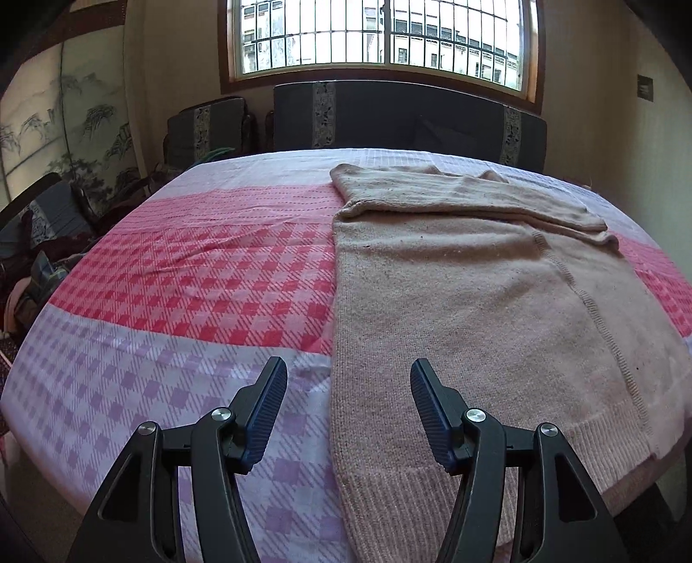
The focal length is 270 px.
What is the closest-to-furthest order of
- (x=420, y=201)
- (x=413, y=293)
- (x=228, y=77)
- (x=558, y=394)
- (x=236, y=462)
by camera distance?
1. (x=236, y=462)
2. (x=558, y=394)
3. (x=413, y=293)
4. (x=420, y=201)
5. (x=228, y=77)

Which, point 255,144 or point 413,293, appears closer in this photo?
point 413,293

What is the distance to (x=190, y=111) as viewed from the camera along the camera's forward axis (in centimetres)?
106.9

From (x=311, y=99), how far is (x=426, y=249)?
1.281 meters

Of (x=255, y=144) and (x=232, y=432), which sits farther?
(x=255, y=144)

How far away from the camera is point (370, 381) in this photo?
13.8 centimetres

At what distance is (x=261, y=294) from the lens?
19.4 centimetres

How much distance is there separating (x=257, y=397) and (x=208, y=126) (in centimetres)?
158.7

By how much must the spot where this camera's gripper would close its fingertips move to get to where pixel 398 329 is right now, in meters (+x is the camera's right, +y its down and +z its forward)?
(0.033, -0.012, 0.035)

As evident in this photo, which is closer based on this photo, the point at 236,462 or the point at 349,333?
the point at 236,462

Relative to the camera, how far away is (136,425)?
0.361ft

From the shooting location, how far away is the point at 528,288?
0.626ft

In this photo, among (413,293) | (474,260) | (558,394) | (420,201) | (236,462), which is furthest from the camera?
(420,201)

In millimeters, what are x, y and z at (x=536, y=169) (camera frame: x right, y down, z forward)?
(1072, -699, 1104)

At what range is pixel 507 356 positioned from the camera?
0.145 m

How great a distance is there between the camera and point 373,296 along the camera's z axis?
0.186m

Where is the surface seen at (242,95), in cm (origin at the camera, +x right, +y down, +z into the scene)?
(-60.6, -114.3, 114.3)

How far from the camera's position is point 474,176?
44.1 centimetres

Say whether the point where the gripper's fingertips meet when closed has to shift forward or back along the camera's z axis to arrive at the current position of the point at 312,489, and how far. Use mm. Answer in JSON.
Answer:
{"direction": "back", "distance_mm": 32}

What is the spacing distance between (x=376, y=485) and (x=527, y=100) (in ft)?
6.302

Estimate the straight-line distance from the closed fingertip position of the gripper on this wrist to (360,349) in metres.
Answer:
0.024

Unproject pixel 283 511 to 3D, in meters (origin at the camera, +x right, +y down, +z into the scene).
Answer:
(-0.029, 0.099, 0.088)

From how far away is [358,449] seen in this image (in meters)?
0.108

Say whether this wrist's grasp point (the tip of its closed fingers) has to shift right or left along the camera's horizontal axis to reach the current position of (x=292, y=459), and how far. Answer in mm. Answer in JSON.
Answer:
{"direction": "left", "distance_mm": 26}

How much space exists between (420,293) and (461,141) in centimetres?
123.6

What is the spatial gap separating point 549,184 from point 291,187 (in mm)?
635

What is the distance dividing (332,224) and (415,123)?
1.168 m
